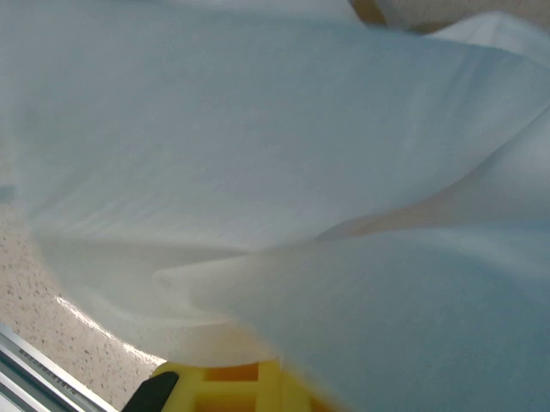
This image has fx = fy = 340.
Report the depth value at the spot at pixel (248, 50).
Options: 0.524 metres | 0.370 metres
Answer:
0.370 metres
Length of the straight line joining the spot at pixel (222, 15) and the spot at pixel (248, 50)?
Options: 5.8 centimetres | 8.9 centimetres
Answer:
5.8 centimetres
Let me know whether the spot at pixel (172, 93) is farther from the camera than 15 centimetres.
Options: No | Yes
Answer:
Yes
